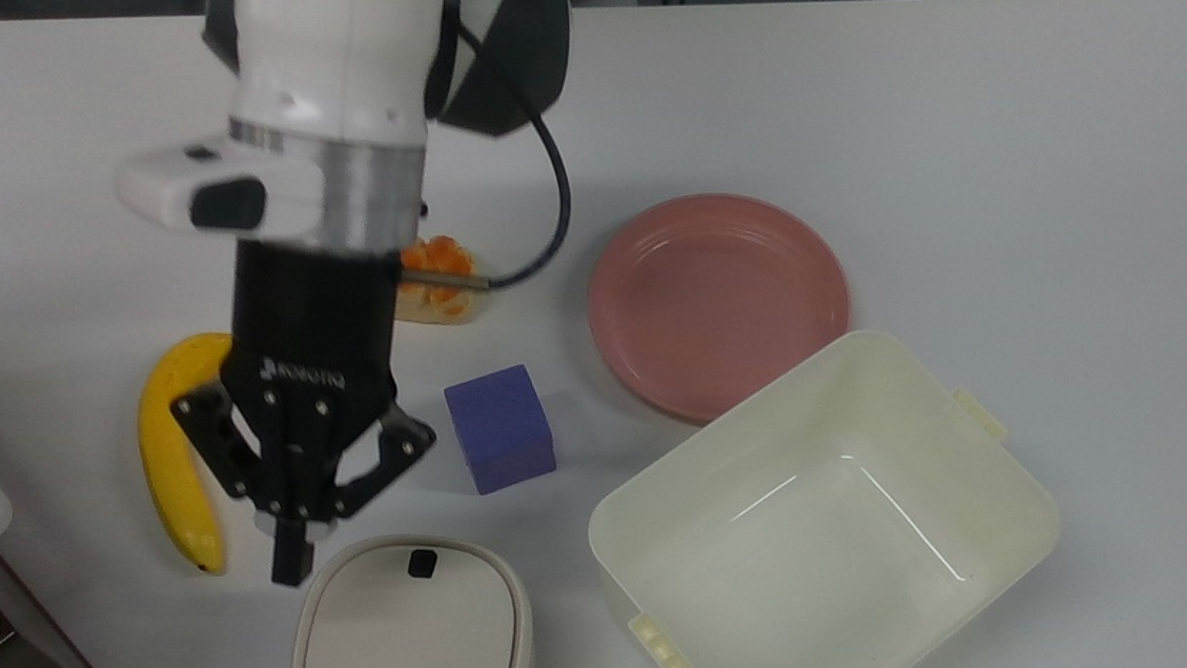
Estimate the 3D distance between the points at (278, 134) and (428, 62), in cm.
7.6
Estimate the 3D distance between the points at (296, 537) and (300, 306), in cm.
12.5
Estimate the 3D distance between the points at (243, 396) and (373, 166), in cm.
13.6
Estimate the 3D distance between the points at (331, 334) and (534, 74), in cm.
17.9
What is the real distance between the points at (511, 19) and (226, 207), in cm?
18.9
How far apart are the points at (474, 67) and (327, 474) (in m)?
0.22
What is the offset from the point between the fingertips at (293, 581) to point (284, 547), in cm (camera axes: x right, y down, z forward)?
0.1, -1.9, -1.7
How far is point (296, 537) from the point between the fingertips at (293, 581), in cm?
3.1
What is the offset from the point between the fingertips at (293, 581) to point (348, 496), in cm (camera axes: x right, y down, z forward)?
3.6, -4.5, -2.9
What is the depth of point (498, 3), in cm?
63.3
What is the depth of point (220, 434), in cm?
62.5
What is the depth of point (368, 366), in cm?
60.9
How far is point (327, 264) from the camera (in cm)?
57.6
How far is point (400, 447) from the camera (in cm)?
61.8
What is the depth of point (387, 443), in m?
0.62
